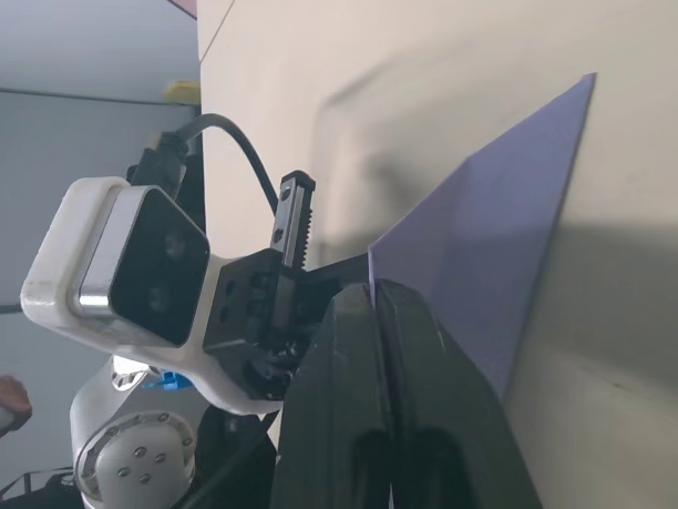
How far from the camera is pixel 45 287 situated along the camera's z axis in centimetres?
11.5

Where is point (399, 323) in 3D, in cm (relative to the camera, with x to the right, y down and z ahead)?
(1.0, 1.1, 7.2)

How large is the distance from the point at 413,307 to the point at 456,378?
0.016 m

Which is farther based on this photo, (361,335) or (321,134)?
(321,134)

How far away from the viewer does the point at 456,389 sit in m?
0.062

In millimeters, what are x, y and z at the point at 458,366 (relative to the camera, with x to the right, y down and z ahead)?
(18, 17, 65)

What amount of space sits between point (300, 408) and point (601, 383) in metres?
0.096

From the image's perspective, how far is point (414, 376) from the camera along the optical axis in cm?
6.3

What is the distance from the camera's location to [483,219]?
0.395ft

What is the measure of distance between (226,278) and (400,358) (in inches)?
4.42

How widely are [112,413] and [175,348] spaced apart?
0.314 feet

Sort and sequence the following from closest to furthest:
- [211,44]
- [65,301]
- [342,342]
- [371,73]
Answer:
1. [342,342]
2. [65,301]
3. [371,73]
4. [211,44]

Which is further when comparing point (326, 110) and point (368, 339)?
point (326, 110)

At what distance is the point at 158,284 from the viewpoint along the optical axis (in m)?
0.132

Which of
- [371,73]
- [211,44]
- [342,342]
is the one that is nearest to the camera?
[342,342]

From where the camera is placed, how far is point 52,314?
0.114 m

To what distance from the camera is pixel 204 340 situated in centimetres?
15.7

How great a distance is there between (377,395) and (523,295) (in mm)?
85

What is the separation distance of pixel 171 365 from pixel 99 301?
4.8cm

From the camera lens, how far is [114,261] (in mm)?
117

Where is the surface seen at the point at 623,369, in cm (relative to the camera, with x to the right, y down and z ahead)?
(7.4, 3.0, 11.2)

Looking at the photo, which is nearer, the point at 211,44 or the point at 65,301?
the point at 65,301

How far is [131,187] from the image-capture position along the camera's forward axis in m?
0.131
